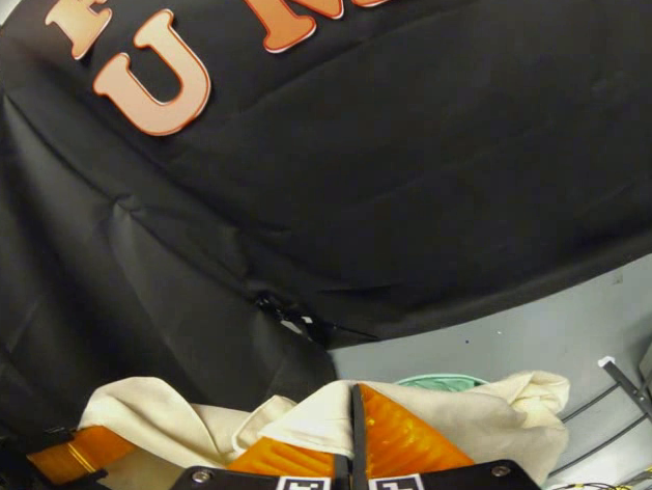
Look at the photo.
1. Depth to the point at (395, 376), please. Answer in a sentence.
It's 1126 millimetres away.
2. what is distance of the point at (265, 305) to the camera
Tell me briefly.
Looks like 1141 millimetres.
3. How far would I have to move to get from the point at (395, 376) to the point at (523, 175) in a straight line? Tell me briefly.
Best guess: 888 millimetres.
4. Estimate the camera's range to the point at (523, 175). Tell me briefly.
About 718 millimetres from the camera.
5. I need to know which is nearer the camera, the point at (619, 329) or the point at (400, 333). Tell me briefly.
The point at (619, 329).
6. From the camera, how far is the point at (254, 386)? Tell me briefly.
Somewhere near 981 millimetres.
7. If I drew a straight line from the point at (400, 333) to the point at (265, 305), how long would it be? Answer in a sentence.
It comes to 513 millimetres.
